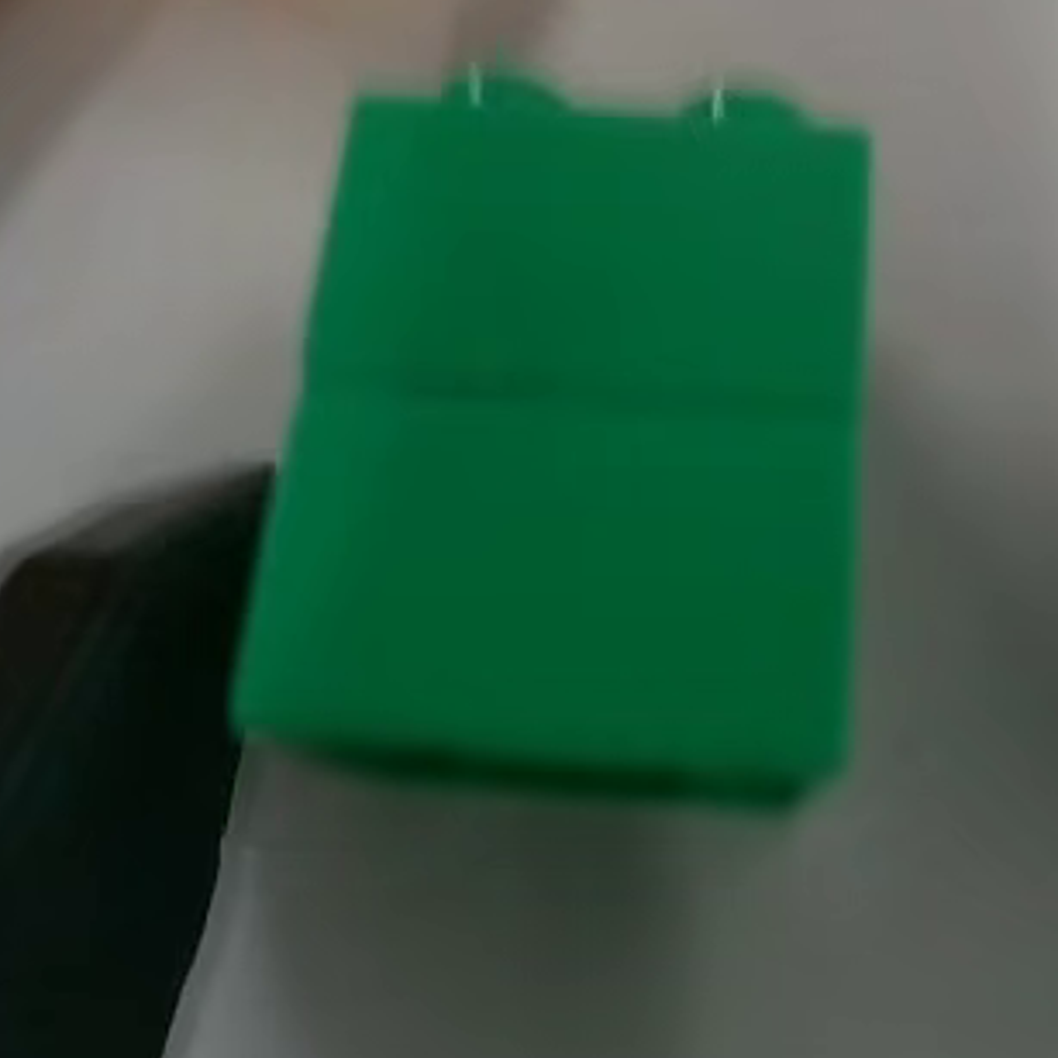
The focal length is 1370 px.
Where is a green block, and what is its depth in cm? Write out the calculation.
Position in the image: (560, 563)
Edges: (297, 420), (854, 455)
Size in pixels = √((854 - 297)² + (455 - 420)²) = 558 px
Actual size ≈ 3.2 cm
Depth = focal length × actual size / size in pixels = 1370 × 3.2 / 558 = 7.9 cm
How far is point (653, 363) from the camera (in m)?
0.08
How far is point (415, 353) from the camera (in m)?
0.08
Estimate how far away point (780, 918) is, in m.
0.09
